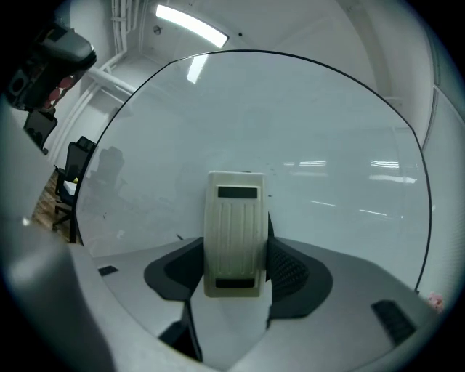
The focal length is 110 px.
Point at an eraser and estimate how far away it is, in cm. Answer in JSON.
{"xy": [232, 219], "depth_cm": 9.0}
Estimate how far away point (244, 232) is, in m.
0.086
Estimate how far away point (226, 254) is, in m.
0.079
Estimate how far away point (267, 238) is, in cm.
8.5
